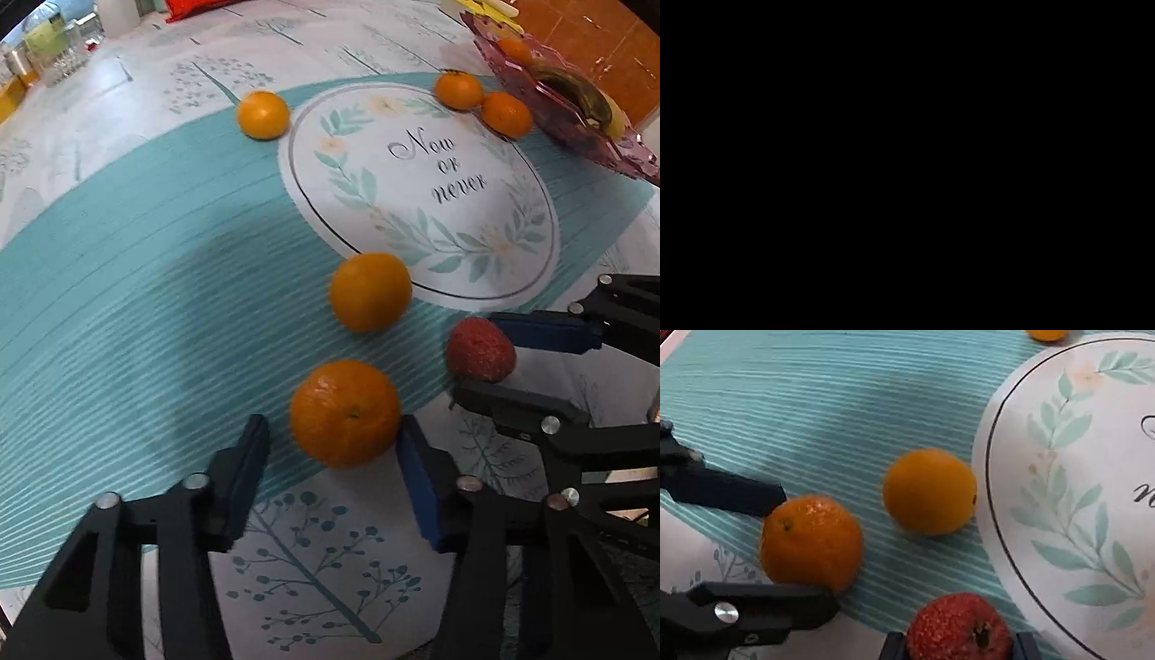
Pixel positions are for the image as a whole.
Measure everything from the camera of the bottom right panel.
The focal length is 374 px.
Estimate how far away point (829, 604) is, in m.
0.128
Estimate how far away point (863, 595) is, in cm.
14.7
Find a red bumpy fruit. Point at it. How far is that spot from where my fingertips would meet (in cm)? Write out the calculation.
Where the fingertips would meet: pixel (961, 648), depth ≈ 12.9 cm
Red bumpy fruit: pixel (959, 641), depth ≈ 10.6 cm
Forward = object depth - fingertip depth = 10.6 - 12.9 = -2.3 cm
Right of the fingertips ≈ -0.1 cm
Down from the fingertips ≈ -0.9 cm
Straight-line distance = √(forward² + right² + down²) = √((-2.3)² + (-0.1)² + (-0.9)²) = 2.5 cm
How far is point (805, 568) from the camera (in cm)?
12.2
